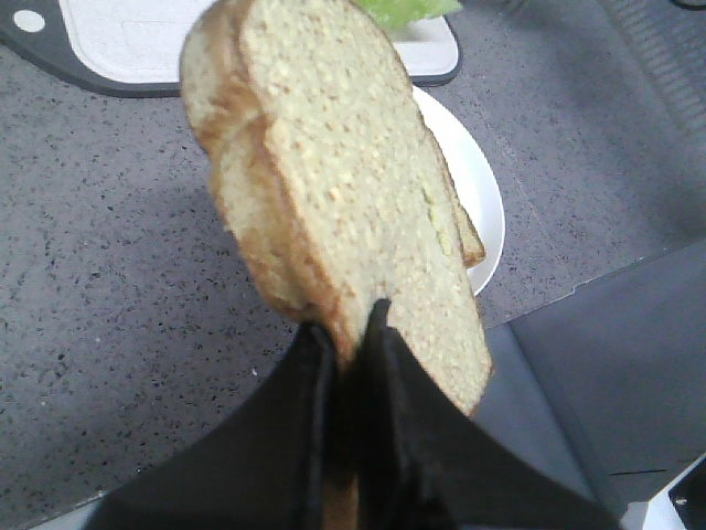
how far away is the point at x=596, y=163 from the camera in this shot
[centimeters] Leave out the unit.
49.8
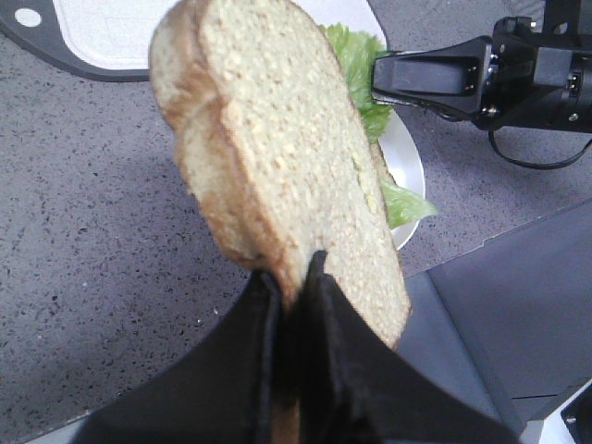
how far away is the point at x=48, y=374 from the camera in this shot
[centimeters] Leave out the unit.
23.3
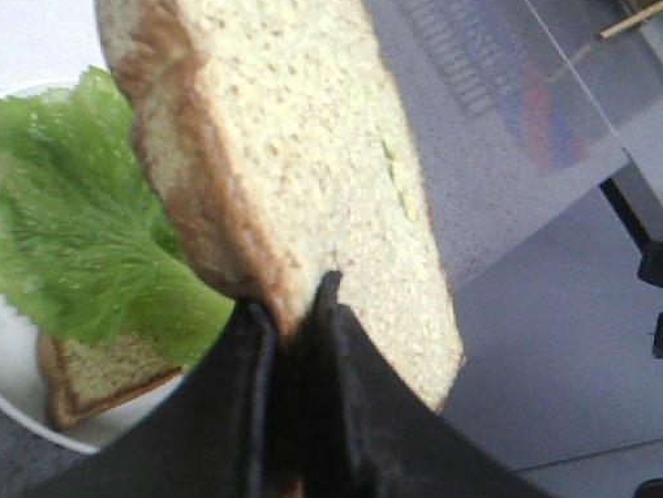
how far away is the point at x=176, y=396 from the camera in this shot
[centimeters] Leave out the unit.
8.5
